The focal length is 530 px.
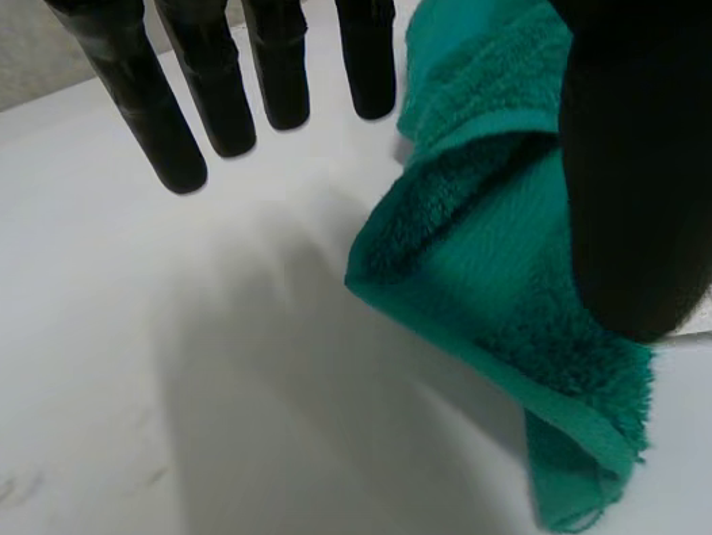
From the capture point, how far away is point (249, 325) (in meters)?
0.185

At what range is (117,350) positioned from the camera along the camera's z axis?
7.66 inches

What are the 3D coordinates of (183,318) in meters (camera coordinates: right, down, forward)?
(-0.064, 0.019, 0.198)

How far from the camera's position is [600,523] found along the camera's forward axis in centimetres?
11.1

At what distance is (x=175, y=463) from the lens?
0.489 feet

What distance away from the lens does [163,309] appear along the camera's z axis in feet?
0.677

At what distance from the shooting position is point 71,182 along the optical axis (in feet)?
1.117

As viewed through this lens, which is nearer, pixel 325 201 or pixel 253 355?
pixel 253 355

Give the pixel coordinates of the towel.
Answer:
(481, 279)

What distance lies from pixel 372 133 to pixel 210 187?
3.54 inches

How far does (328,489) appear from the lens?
13.2cm

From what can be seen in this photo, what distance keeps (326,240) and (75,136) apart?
0.312 metres

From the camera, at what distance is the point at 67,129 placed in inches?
17.62

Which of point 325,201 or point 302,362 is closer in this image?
point 302,362

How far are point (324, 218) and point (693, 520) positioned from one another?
0.539ft

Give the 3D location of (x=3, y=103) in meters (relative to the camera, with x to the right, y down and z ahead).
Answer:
(-0.390, -0.181, 0.596)

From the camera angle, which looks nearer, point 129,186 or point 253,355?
point 253,355

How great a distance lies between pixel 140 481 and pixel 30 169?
31.9 cm
